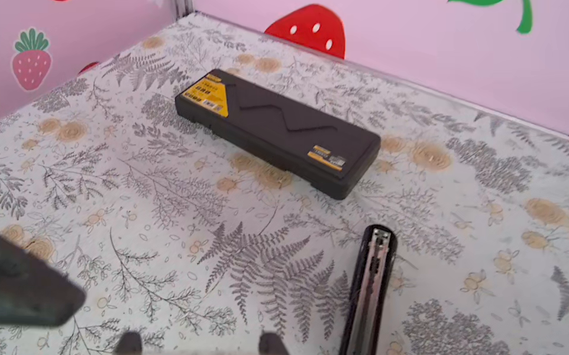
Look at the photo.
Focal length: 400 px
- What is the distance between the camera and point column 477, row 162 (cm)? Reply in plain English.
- Point column 477, row 162 lies at roughly 48.4 cm from the camera.
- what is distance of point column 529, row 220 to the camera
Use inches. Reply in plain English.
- The distance between the lens and point column 529, row 220 is 17.1 in.
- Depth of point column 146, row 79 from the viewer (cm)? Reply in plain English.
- The distance from the camera to point column 146, row 79 is 57.7 cm.
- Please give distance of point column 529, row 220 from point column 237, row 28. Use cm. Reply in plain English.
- The direct distance between point column 529, row 220 and point column 237, row 28 works out to 49.5 cm.
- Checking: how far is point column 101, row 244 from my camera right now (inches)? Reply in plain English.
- The camera is separated from point column 101, row 244 by 14.9 in.
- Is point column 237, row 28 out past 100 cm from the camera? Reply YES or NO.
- NO.
